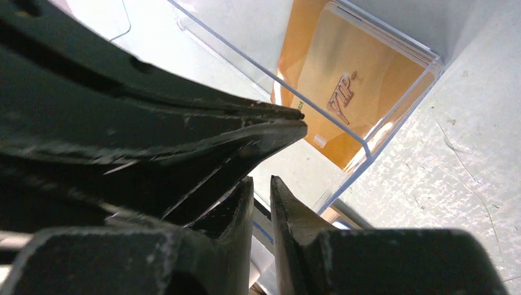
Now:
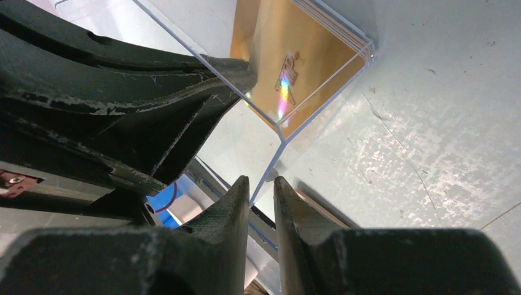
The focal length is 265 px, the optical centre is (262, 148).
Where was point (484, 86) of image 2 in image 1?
out of view
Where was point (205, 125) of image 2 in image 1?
moved
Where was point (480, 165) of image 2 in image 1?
out of view
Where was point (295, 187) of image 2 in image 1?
[327, 202]
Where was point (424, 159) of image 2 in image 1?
[498, 194]
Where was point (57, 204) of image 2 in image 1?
moved
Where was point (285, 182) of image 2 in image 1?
on the gripper
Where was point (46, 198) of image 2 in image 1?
moved
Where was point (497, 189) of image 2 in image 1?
out of view
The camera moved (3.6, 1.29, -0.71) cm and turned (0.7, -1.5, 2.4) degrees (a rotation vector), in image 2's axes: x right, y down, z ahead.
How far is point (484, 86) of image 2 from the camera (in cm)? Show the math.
In image 1: out of view, so can't triangulate
Depth by eye ≈ 9.0 cm
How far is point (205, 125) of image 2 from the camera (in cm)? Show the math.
In image 1: it moved, so can't triangulate
Depth by eye ≈ 15.2 cm
